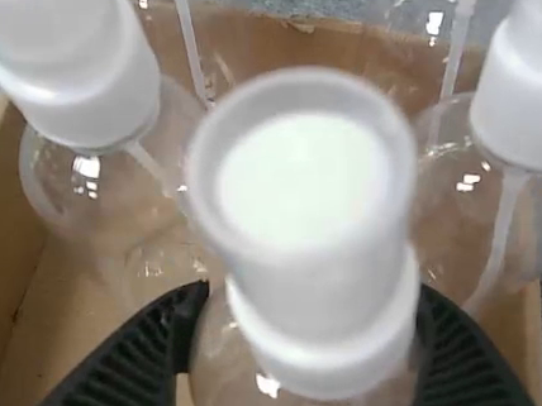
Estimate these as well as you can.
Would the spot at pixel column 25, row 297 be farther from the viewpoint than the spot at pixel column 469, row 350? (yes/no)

Yes

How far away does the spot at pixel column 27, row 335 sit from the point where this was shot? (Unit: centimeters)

19.3

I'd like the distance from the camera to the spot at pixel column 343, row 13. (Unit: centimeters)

28.0

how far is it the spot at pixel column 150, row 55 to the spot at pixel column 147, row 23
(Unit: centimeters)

5.5

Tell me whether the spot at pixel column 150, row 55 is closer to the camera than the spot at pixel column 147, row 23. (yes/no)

Yes

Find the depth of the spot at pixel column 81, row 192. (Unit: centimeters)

11.5

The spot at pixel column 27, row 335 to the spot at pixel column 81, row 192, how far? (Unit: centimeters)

10.0

